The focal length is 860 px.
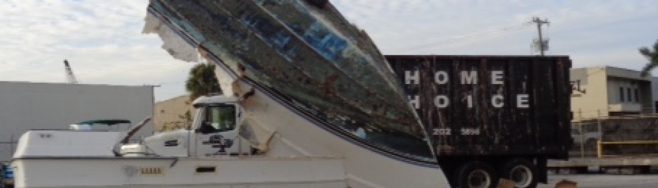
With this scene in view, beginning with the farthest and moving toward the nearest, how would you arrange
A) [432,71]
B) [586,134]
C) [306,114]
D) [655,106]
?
[655,106] → [586,134] → [432,71] → [306,114]

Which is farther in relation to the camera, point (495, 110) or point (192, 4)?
point (495, 110)

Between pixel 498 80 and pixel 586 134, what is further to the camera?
pixel 586 134

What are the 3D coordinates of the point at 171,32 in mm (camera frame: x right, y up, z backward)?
(-1886, 740, -10257)

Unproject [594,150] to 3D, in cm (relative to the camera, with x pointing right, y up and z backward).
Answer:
(987, -211, -3256)

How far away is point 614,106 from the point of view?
170 feet

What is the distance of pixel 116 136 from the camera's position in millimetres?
9383

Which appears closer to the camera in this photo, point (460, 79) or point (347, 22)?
point (347, 22)

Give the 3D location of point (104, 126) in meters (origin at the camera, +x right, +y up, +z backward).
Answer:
(-3.03, -0.43, -11.52)

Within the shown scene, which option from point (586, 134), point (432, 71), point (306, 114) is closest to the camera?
point (306, 114)

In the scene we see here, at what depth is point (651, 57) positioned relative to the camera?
6355cm

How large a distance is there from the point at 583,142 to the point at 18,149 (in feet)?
88.3

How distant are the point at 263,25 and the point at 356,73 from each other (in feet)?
4.12

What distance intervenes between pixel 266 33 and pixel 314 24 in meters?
0.59

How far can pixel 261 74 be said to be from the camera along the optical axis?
10.1 m

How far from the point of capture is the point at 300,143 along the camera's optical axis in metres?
10.1

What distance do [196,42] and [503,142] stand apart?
11.1m

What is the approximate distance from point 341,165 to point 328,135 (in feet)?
1.38

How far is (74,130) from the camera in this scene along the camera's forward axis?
31.3ft

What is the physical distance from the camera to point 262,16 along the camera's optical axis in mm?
10320

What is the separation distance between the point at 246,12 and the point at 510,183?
416 inches

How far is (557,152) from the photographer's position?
19.9 meters

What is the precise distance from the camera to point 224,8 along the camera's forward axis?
33.8 feet
